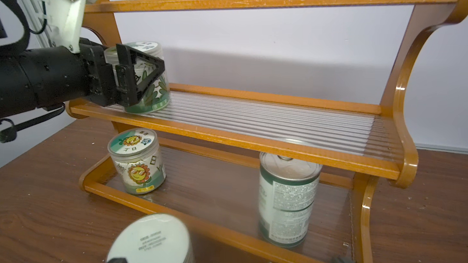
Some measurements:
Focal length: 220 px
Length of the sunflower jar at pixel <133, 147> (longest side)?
0.114m.
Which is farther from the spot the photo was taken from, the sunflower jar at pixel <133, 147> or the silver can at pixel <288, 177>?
The sunflower jar.
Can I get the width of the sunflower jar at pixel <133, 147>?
0.078m.
